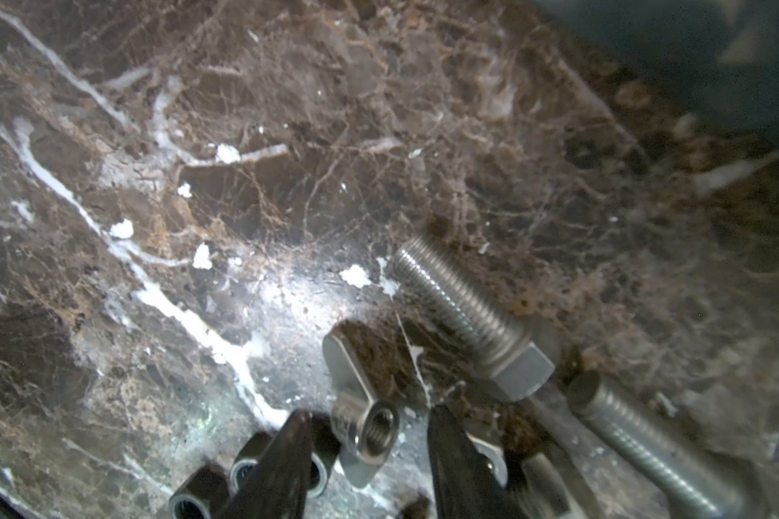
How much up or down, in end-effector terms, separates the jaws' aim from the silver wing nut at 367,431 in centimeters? down: 0.2
